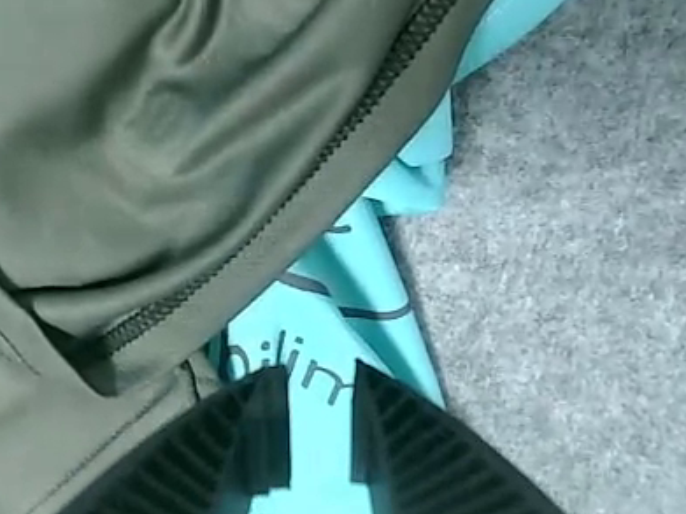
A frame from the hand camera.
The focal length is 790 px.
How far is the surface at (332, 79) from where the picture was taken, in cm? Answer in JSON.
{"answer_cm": 16.8}
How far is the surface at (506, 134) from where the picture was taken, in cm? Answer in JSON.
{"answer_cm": 21.5}
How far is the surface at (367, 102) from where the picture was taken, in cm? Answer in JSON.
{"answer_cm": 17.9}
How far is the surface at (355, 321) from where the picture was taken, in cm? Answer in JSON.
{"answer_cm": 22.3}
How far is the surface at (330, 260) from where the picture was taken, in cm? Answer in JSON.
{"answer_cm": 21.1}
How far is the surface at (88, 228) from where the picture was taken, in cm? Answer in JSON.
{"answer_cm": 18.3}
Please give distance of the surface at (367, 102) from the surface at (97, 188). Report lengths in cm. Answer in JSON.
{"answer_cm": 6.5}
